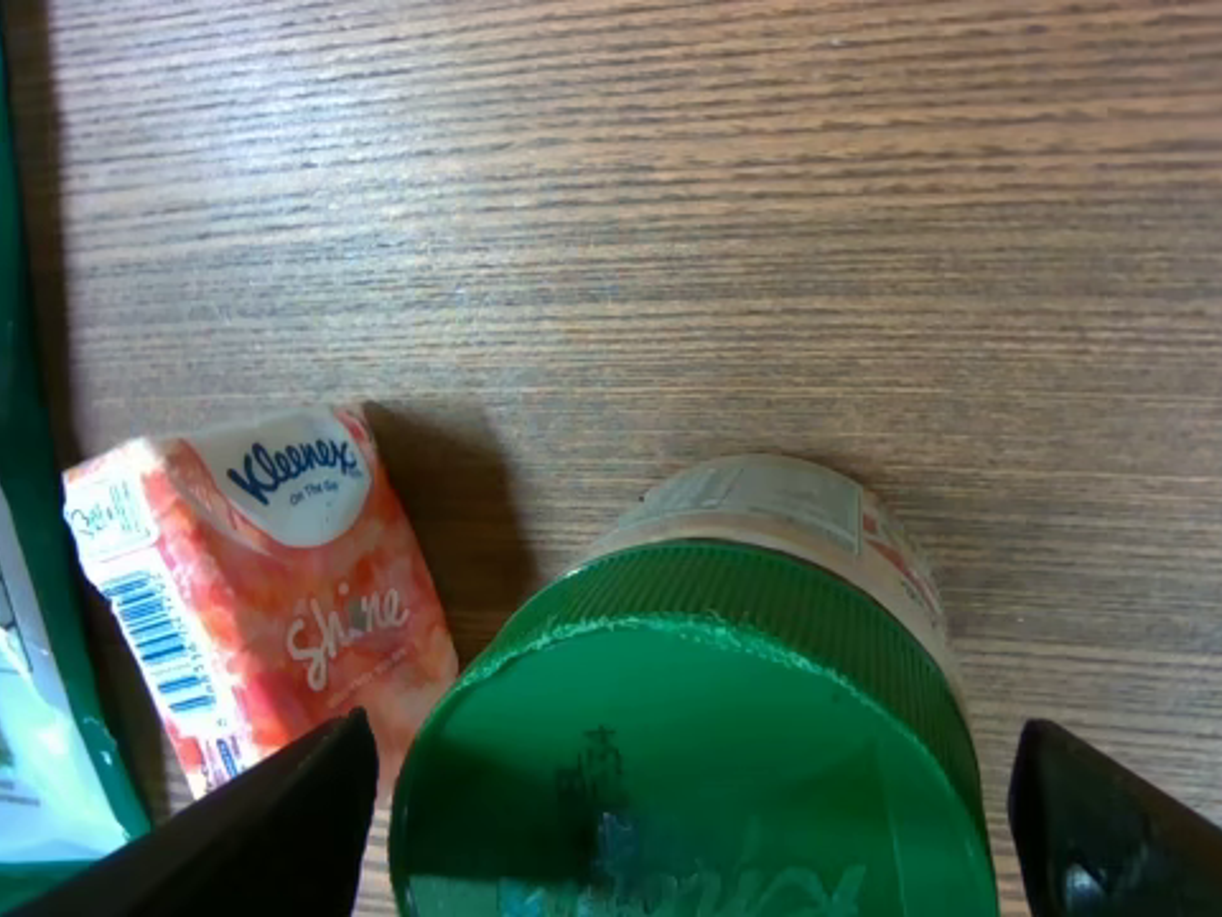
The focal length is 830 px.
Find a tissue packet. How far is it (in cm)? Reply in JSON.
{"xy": [250, 556], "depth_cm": 13.3}
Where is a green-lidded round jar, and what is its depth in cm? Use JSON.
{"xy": [691, 755], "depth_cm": 8.1}
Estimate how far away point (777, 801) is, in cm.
8.0
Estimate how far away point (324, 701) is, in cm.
14.0
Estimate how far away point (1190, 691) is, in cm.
15.2
